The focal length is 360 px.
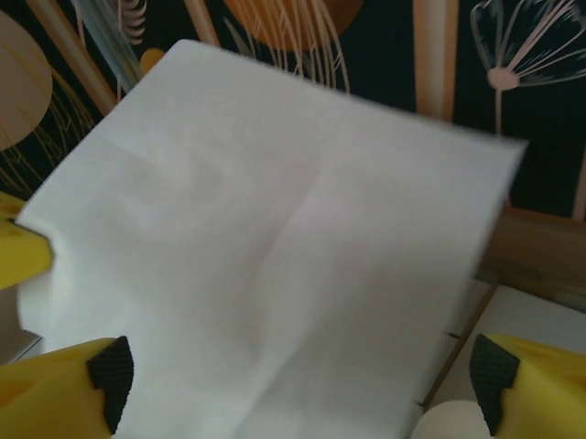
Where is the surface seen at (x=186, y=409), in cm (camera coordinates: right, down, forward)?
(-4.7, 8.2, 15.9)

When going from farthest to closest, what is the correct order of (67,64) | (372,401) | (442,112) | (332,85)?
(67,64), (332,85), (442,112), (372,401)

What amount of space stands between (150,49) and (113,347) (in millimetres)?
712

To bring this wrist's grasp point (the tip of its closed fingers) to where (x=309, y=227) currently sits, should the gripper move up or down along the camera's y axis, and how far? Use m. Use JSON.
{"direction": "up", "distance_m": 0.032}

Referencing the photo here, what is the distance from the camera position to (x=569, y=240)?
0.433m

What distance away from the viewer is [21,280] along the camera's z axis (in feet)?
0.522

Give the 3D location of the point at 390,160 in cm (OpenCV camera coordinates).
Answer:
(5.2, -3.3, 19.1)

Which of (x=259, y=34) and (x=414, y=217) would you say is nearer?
(x=414, y=217)

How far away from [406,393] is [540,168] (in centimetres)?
35.3

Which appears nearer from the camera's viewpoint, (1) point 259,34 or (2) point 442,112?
(2) point 442,112

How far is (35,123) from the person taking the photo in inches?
25.16

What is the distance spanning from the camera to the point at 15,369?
0.073 m

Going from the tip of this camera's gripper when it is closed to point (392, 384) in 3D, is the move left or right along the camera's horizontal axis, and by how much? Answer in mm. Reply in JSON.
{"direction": "right", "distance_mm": 43}

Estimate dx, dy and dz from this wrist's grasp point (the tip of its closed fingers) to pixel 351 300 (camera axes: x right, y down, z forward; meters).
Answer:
(0.025, 0.002, 0.077)

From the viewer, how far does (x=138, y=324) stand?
0.164m

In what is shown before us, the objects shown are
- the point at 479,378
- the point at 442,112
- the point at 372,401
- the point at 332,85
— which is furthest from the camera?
the point at 332,85

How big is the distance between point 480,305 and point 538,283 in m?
0.076

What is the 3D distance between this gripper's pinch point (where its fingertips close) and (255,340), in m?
0.075

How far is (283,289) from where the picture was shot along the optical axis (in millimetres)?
171

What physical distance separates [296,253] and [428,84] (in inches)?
12.80

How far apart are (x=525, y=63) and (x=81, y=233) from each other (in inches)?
15.48

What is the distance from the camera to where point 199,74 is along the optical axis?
0.203 meters

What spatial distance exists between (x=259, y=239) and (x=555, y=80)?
0.335m

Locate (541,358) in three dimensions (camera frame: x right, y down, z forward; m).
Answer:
(0.052, 0.028, 0.074)

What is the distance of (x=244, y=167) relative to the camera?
0.614 ft

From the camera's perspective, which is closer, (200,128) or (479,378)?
(479,378)

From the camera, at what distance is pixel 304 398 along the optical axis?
0.520 feet
